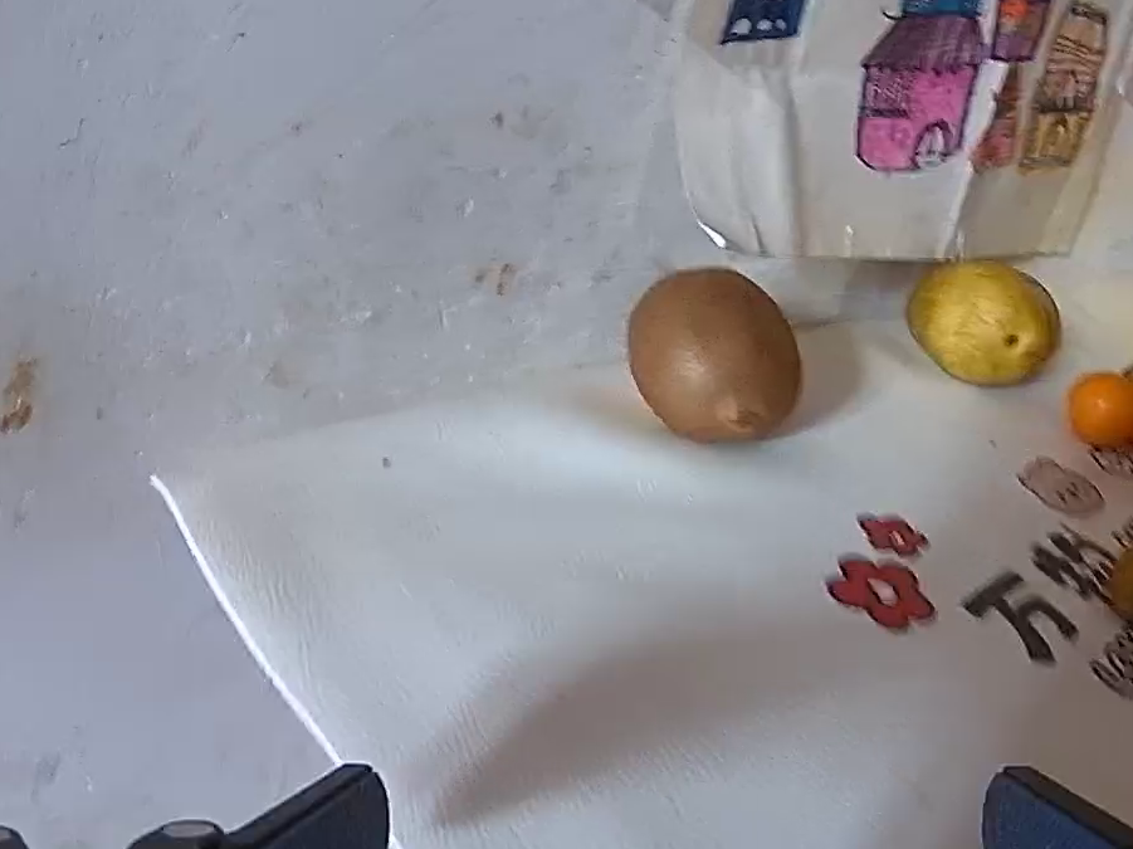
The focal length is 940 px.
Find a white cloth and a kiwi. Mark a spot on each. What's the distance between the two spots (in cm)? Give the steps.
White cloth: at (552, 582), depth ≈ 23.0 cm
Kiwi: at (716, 356), depth ≈ 27.5 cm
Offset in the image plane ≈ 7.8 cm
Depth offset = 27.5 - 23.0 = 4.5 cm
Total distance = √(offset in the image plane² + depth offset²) = √(7.8² + 4.5²) = 9.0 cm
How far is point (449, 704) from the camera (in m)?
0.192
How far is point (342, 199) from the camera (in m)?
0.226
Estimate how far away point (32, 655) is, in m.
0.228
